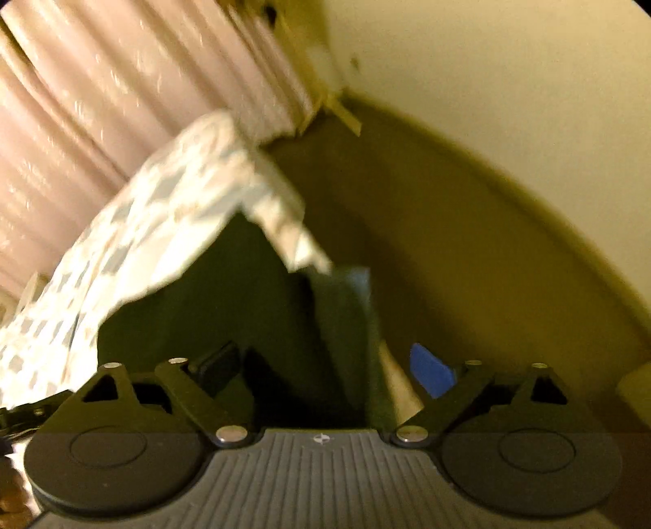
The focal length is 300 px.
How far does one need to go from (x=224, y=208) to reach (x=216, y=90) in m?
1.34

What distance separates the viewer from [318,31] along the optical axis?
54.00 inches

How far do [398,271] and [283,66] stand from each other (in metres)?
1.35

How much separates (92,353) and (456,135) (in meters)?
1.56

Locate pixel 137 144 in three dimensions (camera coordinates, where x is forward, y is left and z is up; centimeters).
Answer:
(140.4, 107.5, 76.7)

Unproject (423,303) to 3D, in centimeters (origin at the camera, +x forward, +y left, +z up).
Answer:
(99.5, -34.0, -9.1)

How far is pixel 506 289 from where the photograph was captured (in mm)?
899

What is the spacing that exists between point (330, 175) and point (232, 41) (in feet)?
3.16

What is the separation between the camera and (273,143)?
1874 millimetres

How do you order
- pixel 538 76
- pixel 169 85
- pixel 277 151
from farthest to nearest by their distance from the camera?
1. pixel 277 151
2. pixel 169 85
3. pixel 538 76

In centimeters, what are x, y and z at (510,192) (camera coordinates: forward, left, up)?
(103.2, -75.3, 34.0)

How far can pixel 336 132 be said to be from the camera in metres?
1.69

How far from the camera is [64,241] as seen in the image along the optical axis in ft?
4.99

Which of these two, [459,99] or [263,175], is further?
[459,99]

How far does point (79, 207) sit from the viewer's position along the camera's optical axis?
144.5 centimetres

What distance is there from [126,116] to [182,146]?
28.79 inches

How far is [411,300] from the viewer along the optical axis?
1.02 m

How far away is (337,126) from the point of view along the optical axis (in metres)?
1.72

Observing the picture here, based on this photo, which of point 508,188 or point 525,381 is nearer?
point 525,381

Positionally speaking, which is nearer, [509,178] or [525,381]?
[525,381]

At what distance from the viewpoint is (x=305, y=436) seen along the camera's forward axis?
57mm

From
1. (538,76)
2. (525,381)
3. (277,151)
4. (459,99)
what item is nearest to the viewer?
(525,381)

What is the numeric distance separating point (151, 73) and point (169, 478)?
5.999 ft
